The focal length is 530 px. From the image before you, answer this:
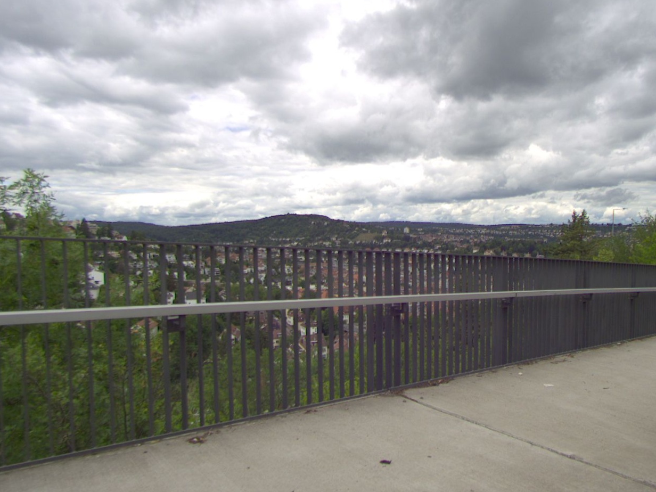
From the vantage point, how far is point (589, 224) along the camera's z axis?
65.9 m

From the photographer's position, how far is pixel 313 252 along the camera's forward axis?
172 inches

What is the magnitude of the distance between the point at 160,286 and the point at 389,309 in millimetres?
5654

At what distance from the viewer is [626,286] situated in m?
8.06

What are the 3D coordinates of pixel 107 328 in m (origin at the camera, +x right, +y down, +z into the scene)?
(-3.55, 1.29, 8.90)

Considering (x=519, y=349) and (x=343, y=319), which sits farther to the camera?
(x=519, y=349)

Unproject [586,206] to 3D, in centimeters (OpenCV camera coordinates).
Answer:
(3339, -491, 6577)

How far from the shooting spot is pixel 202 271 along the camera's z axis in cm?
383

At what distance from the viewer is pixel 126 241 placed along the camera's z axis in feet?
11.7

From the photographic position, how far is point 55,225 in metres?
7.42

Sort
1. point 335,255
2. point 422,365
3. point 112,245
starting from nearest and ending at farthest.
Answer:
point 112,245 → point 335,255 → point 422,365

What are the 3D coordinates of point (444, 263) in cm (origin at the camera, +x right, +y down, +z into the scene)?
(123, 18, 545)

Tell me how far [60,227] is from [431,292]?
5.06m

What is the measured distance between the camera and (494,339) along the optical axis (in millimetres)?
5917

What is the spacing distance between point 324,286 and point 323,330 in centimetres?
36

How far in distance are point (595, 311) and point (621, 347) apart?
68 centimetres

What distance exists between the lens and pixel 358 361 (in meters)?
16.6

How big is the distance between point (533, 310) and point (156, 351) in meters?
4.89

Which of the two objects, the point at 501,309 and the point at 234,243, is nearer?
the point at 234,243

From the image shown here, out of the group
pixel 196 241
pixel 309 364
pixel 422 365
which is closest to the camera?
pixel 196 241

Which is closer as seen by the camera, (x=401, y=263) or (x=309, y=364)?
(x=401, y=263)

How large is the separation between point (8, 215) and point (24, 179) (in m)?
0.51

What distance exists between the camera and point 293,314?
419 centimetres
